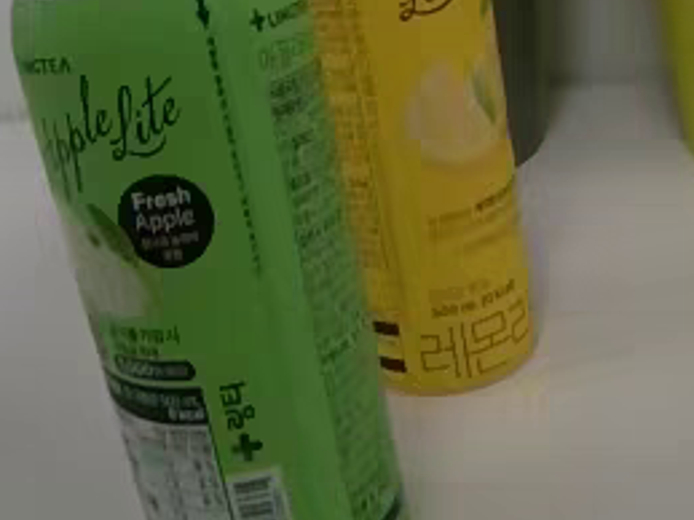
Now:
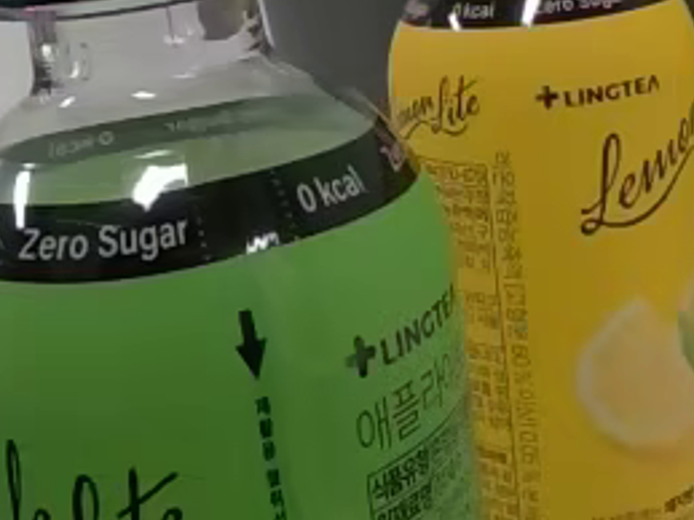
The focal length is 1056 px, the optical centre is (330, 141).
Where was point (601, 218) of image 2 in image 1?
[413, 9]
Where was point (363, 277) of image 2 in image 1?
out of view
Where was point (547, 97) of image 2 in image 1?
out of view
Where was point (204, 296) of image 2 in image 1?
out of view
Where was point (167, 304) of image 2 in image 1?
out of view
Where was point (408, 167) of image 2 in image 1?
out of view
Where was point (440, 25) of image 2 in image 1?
out of view
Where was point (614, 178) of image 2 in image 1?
out of view
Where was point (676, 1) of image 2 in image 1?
out of view
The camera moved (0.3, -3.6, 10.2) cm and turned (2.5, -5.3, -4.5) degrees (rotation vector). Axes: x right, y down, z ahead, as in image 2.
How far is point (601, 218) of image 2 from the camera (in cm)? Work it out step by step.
In image 1: (413, 9)
Lens distortion: small
With the camera's turn undone = (413, 9) rotated by (-2.5, 5.3, 4.5) degrees = (520, 65)
Disparity in y = 65 - 218 = -153 px
Pixels from centre = 65 - 141 = -76 px
Depth = (focal length * move down - pixels from centre * move ahead) / disparity = (1056 * (-3.6) - (-76) * 10.2) / (-153) = (-3801.6 - (-775.2)) / (-153) = -3026.4 / (-153) = 19.8 cm
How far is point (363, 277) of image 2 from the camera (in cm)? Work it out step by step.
In image 1: out of view, so can't triangulate
Estimated depth ≈ 10.2 cm
